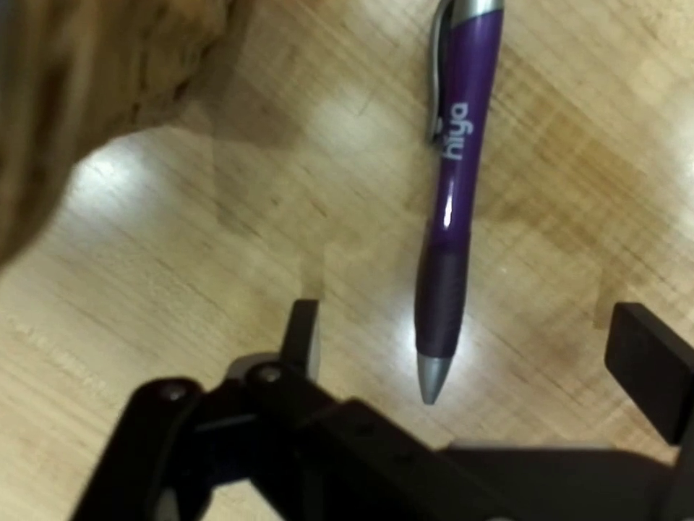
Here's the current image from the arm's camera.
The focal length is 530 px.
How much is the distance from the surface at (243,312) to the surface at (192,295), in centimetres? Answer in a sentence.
Going straight from the surface at (243,312) to the surface at (192,295) covers 1.8 centimetres.

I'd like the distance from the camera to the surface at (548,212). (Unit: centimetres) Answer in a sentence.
Relative to the camera, the surface at (548,212) sits at a depth of 15.8 centimetres.

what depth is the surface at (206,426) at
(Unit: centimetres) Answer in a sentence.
Measured from the camera, the surface at (206,426) is 10.7 centimetres away.

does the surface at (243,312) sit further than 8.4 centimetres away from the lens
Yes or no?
Yes.

